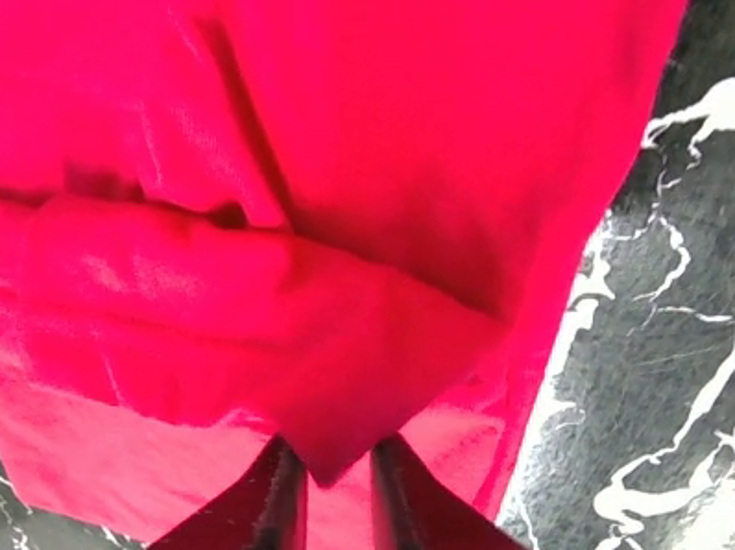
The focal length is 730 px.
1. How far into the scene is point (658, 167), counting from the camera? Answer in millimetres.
Its depth is about 140mm.
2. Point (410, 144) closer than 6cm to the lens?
Nope.
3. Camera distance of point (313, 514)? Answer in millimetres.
209mm, roughly.
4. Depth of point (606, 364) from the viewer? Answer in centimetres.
Its depth is about 17.0cm.
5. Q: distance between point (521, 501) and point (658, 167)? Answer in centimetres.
About 10.9cm.
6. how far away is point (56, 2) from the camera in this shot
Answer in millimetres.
Looks like 141mm.
